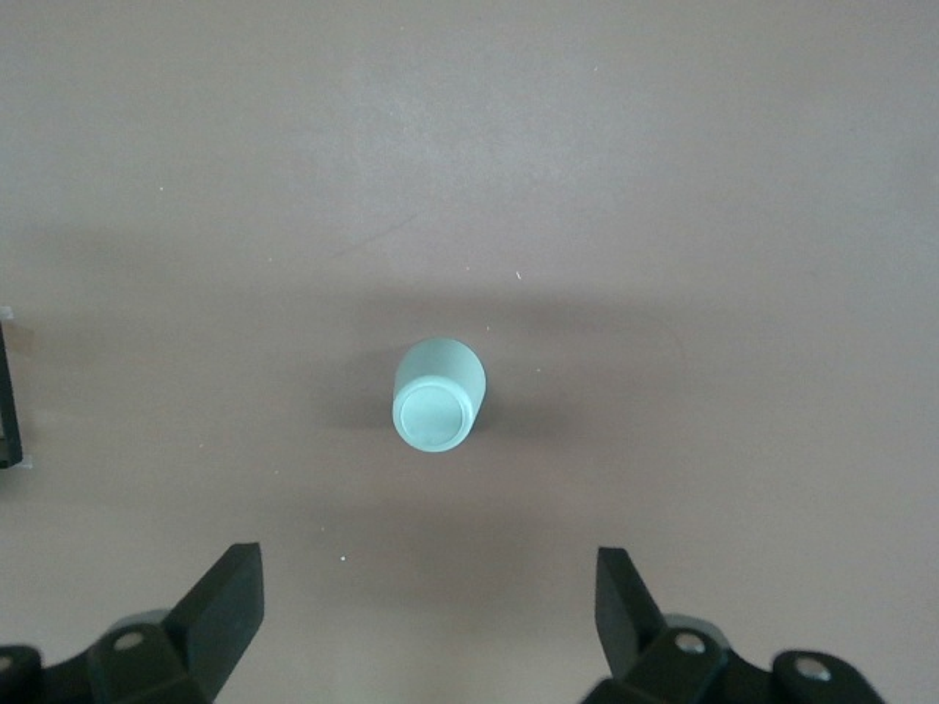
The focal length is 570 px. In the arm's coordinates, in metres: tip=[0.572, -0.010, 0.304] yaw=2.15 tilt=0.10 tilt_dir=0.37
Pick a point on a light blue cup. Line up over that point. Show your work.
Light blue cup: pixel (442, 374)
Where the gripper would land: (462, 356)
Gap right in the picture ≈ -0.014 m
Gap up in the picture ≈ -0.004 m
Picture right, in the arm's axes = (cos(yaw), sin(yaw)) = (cos(2.15), sin(2.15)) = (-0.547, 0.837)
Picture up, in the arm's axes = (-sin(yaw), cos(yaw)) = (-0.837, -0.547)
Move = gap right · picture right + gap up · picture up = -0.014 · (-0.547, 0.837) + (-0.004) · (-0.837, -0.547) = (0.011, -0.010) m
New position = tip + move = (0.572, -0.010) + (0.011, -0.010) = (0.583, -0.020) m
Distance to move = √(0.011² + (-0.010)²) = 0.015 m
Lined up to begin with (within 0.02 m)? 0.015 < 0.02, so yes
